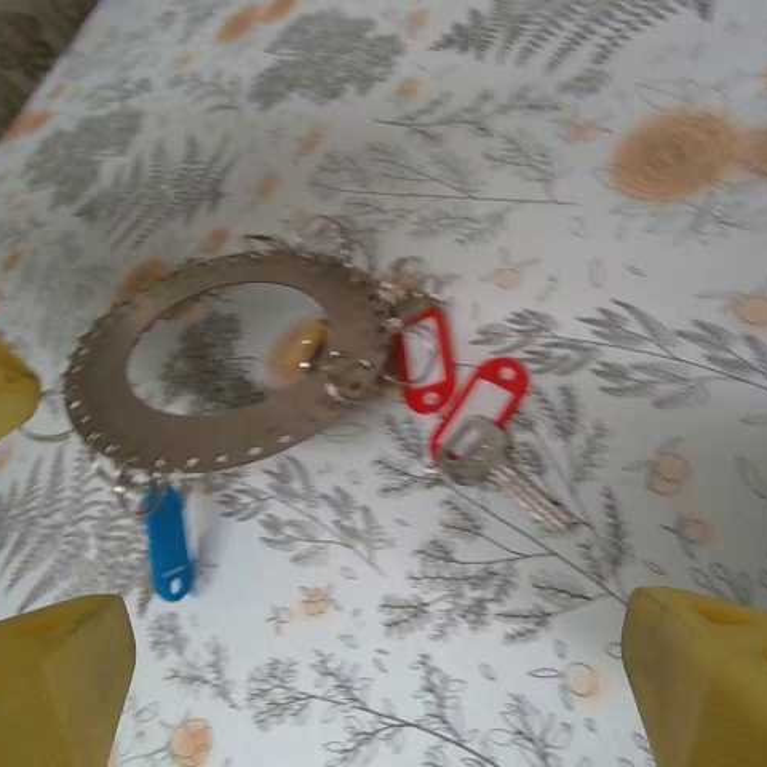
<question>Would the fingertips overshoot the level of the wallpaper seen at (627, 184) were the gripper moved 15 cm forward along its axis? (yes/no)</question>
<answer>No</answer>
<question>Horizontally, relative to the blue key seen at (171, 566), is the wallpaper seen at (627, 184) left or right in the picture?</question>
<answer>Right</answer>
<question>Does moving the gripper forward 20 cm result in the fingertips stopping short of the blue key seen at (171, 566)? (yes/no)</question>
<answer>No</answer>
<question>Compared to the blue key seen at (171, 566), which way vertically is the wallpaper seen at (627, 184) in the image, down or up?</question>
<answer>Up</answer>
